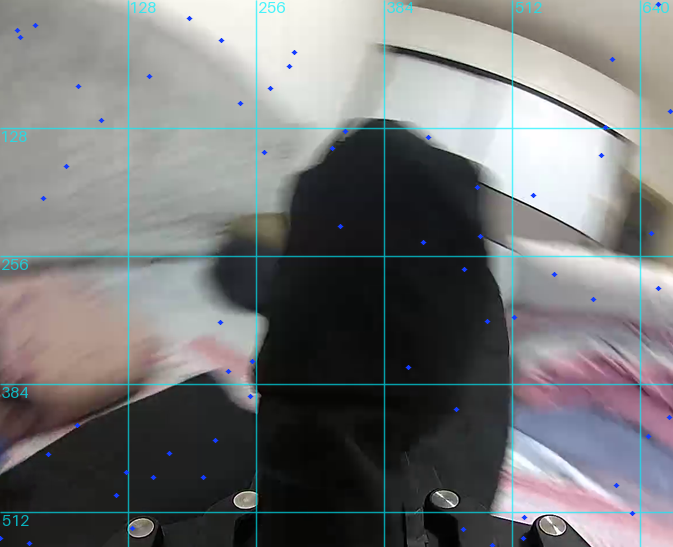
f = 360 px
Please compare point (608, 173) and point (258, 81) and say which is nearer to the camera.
point (258, 81)

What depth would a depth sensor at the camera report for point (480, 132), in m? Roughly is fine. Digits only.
1.9

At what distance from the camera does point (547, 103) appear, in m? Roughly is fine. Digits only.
1.8

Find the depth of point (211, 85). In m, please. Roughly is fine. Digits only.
1.0

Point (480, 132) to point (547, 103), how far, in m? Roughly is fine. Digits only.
0.5

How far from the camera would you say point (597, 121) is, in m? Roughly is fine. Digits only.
1.7

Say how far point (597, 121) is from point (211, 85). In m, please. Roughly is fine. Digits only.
2.2

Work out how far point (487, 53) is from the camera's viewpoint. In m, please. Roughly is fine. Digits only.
1.9

